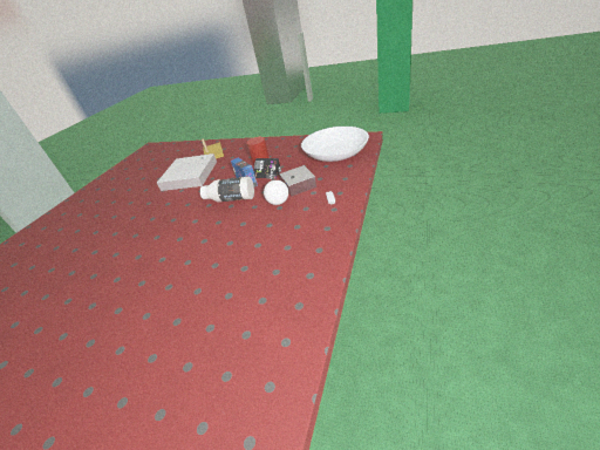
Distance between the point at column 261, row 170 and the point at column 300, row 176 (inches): 5
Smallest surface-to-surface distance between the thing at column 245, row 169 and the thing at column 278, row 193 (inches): 3
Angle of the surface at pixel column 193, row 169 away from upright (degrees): 90
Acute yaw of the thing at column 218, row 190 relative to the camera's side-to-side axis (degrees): 6
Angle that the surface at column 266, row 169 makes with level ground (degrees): 42
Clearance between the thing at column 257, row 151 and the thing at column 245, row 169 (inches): 2
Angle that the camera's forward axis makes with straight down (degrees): 53
